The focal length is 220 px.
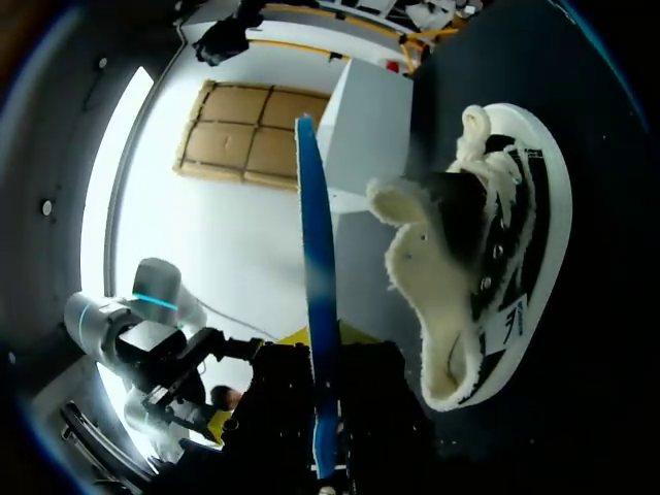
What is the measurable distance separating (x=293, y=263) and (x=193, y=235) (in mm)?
801

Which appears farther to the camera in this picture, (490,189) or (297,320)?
(297,320)

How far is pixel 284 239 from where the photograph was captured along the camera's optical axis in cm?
154.7

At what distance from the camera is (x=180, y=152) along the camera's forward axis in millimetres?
1211

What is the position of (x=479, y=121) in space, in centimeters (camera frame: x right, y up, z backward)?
(9.7, 8.0, -10.0)

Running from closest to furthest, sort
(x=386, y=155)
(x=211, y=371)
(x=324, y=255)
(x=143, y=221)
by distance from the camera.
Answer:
(x=324, y=255), (x=386, y=155), (x=143, y=221), (x=211, y=371)

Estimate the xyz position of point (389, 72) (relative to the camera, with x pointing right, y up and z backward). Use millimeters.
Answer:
(121, 351, -331)

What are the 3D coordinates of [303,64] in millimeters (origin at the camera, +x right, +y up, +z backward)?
(-228, 1573, -1414)

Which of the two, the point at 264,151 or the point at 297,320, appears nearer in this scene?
the point at 264,151

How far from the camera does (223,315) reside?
4.838 feet

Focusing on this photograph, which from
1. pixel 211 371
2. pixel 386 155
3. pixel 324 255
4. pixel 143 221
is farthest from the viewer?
pixel 211 371

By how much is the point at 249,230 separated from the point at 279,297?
0.55m

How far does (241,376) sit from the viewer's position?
4.997 ft

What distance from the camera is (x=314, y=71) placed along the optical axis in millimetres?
1436

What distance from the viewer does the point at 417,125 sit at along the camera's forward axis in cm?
32.7

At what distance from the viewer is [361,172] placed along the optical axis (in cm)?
34.1

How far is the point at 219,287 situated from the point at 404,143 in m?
1.57

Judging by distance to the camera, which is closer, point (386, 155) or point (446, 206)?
point (446, 206)

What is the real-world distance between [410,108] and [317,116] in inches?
48.70

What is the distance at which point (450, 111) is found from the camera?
23.6cm

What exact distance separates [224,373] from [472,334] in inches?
79.36

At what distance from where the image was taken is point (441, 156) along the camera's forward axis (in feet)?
0.84

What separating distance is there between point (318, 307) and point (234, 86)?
6.150 feet
